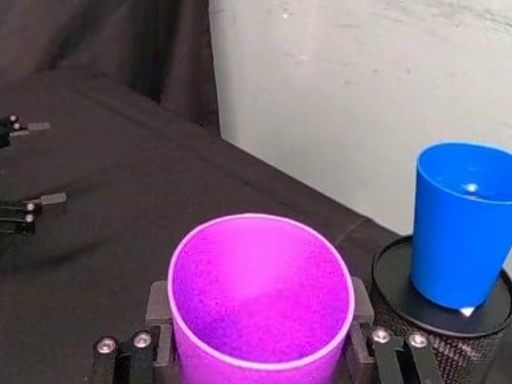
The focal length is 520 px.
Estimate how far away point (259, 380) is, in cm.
12.5
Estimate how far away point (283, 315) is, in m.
0.170
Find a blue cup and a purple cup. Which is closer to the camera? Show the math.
Blue cup: pixel (455, 237), depth ≈ 27.3 cm
Purple cup: pixel (259, 286), depth ≈ 17.0 cm
Depths: 17.0 < 27.3
Answer: purple cup
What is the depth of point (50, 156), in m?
0.634
